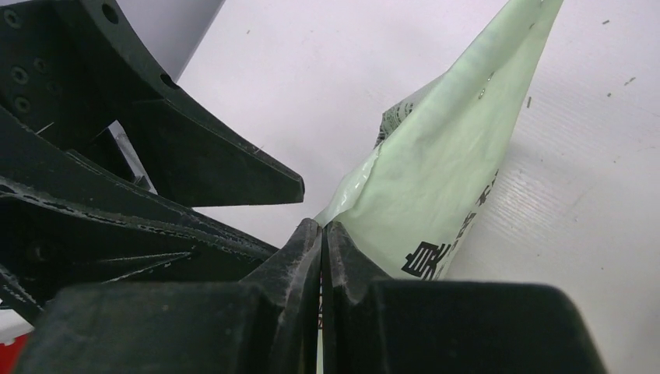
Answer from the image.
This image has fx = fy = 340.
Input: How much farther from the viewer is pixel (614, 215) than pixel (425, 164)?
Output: 0.141 metres
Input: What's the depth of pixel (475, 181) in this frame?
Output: 0.167 metres
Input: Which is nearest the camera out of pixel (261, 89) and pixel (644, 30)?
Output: pixel (644, 30)
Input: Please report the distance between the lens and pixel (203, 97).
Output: 0.513 metres
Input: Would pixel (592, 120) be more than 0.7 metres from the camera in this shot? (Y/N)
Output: N
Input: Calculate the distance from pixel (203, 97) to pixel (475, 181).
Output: 0.455 metres
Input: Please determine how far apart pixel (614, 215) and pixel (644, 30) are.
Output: 0.164 metres
